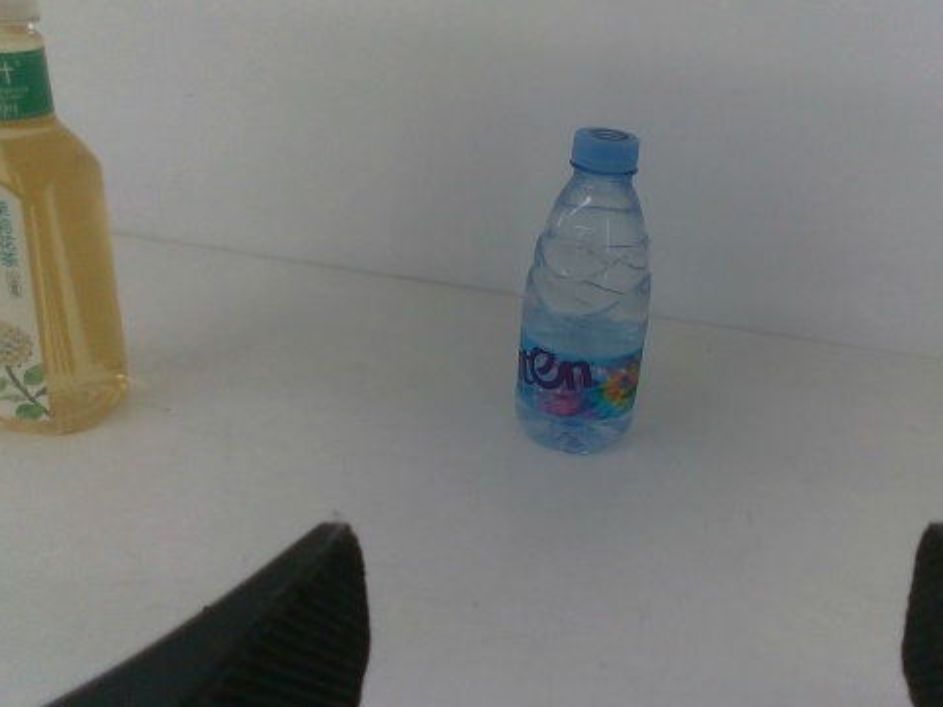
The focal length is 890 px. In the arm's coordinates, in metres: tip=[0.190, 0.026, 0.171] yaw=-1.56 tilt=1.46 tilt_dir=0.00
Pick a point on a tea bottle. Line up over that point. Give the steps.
Tea bottle: pixel (32, 234)
Going straight down, the gripper lands: below the picture
Offset right in the picture ≈ -0.239 m
Offset up in the picture ≈ 0.273 m
Picture right, in the arm's axes = (cos(yaw), sin(yaw)) = (cos(-1.56), sin(-1.56)) = (0.011, -1.000)
Picture up, in the arm's axes = (-sin(yaw), cos(yaw)) = (1.000, 0.011)
Move = offset right × picture right + offset up × picture up = -0.239 × (0.011, -1.000) + 0.273 × (1.000, 0.011) = (0.270, 0.242) m
New position = tip + move = (0.190, 0.026) + (0.270, 0.242) = (0.460, 0.268) m
Distance to move = √(0.270² + 0.242²) = 0.363 m
Lined up before the move (within 0.02 m)? 0.363 ≥ 0.02, so no
